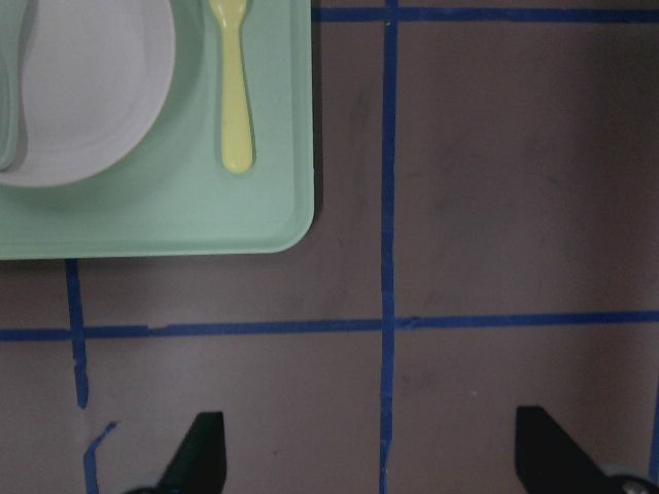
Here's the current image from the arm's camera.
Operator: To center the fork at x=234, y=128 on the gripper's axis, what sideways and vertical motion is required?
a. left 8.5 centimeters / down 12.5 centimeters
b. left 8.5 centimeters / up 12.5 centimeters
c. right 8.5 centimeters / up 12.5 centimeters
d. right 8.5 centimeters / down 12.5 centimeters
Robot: b
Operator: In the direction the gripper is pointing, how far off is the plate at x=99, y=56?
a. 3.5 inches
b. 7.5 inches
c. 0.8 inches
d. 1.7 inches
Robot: b
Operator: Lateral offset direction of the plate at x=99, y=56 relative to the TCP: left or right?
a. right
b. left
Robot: b
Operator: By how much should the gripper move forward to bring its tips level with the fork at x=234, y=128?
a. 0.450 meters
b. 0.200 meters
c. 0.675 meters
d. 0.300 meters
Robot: b
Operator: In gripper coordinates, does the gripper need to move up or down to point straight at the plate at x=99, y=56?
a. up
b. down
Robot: a
